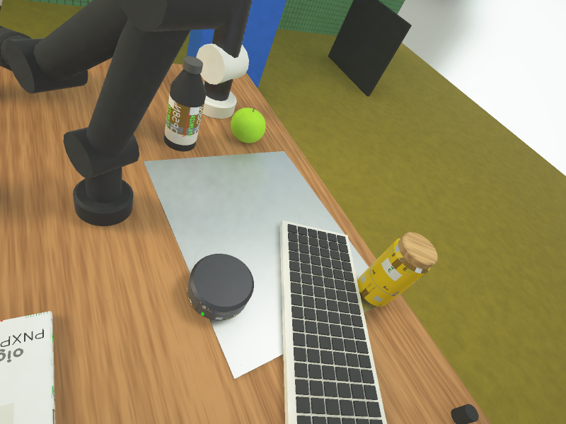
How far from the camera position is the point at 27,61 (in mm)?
354

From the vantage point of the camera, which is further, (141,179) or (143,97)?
(141,179)

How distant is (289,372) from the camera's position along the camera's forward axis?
39.9cm

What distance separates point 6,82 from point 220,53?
0.376 meters

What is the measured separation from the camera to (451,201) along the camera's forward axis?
240.4 cm

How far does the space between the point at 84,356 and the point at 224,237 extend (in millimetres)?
235

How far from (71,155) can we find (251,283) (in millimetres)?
271

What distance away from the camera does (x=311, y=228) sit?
580 millimetres

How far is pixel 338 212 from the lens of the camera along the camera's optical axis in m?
0.663

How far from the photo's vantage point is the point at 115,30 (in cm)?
26.4

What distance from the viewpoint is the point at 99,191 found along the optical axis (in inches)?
16.71

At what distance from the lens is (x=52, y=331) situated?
0.346m

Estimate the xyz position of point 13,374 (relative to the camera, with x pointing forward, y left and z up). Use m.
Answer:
(0.312, 0.257, -0.155)

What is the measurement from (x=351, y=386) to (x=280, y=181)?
0.383 meters

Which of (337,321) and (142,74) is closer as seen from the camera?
(142,74)

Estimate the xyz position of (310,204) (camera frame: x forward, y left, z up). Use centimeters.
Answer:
(64.4, -5.3, 1.5)

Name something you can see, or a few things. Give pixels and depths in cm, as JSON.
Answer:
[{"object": "bottle", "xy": [185, 107], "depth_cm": 54.9}, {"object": "jar", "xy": [397, 268], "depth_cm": 46.7}, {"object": "keyboard", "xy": [325, 332], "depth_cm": 45.0}, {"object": "cap", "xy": [465, 414], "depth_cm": 43.7}]

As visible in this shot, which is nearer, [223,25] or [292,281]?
[292,281]
